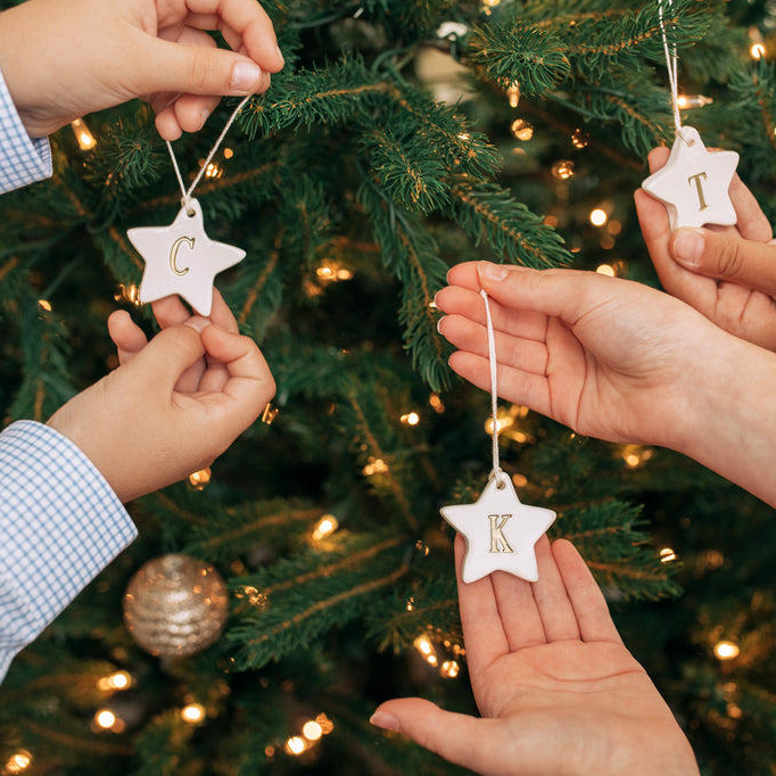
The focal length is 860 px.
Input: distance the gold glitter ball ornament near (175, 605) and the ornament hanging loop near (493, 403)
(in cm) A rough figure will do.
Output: Approx. 20 cm.
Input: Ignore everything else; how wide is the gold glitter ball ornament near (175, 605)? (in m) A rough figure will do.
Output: Approx. 0.06 m.
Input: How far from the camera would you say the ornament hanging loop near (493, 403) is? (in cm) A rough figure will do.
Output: Approx. 42 cm.
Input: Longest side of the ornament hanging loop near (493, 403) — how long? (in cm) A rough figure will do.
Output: Approx. 10 cm.
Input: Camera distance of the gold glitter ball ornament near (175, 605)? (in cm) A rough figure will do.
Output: Approx. 45 cm.
